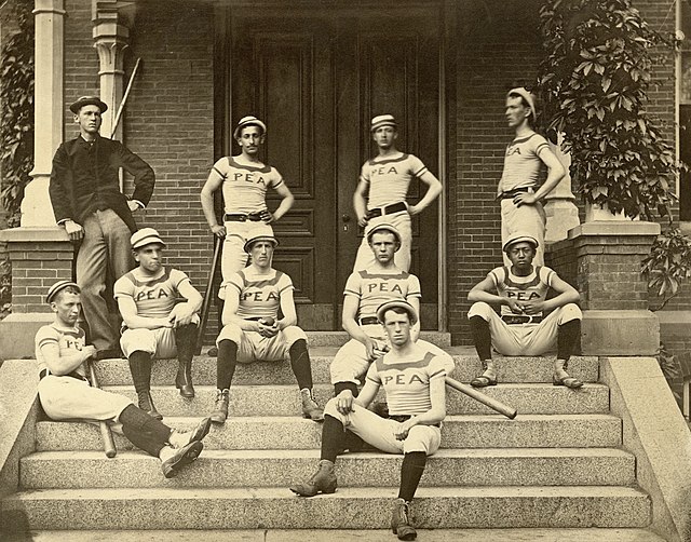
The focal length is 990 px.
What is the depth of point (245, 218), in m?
8.41
